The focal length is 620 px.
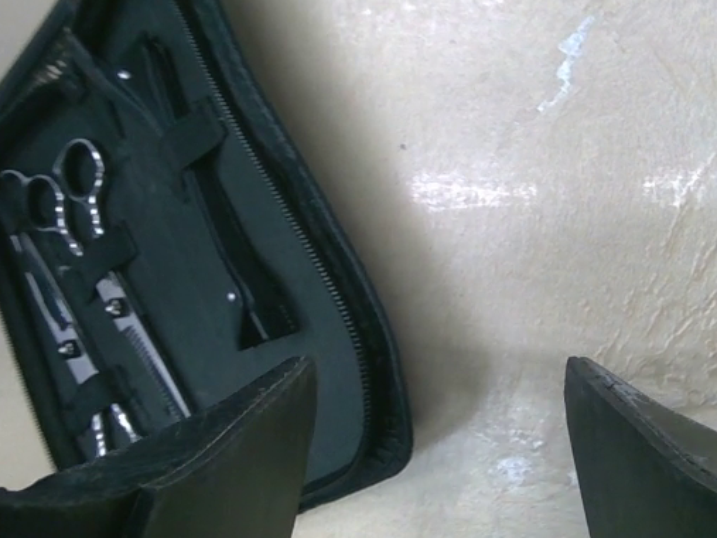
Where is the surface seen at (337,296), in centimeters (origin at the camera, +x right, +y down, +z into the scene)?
(-0.6, 0.8, 18.9)

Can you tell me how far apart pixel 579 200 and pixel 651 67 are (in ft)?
0.14

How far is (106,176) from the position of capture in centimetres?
27.3

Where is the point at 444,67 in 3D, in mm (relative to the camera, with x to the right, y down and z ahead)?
(28, -65, 196)

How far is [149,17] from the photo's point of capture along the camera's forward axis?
248 millimetres

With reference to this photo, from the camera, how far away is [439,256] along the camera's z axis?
0.658 ft

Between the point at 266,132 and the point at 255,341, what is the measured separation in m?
0.07

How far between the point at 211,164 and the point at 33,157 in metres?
0.12

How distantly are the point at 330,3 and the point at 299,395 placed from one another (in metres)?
0.15

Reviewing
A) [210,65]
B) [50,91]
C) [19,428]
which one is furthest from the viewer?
[19,428]

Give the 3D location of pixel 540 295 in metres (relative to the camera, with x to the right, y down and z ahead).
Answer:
(0.056, 0.008, 0.182)

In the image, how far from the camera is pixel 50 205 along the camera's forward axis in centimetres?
29.4

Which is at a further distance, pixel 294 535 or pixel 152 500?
pixel 294 535

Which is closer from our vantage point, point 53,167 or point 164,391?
point 164,391

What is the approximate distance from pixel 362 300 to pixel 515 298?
0.155 feet

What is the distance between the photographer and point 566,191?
177 mm

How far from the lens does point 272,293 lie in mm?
223

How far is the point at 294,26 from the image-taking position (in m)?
0.23

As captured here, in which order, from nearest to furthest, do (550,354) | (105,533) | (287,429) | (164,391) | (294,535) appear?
(105,533) → (287,429) → (550,354) → (294,535) → (164,391)

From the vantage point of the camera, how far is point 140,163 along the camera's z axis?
0.26 m

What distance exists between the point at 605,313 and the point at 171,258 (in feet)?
0.56

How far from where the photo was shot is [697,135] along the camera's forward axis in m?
0.16

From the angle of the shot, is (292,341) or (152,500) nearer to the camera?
(152,500)
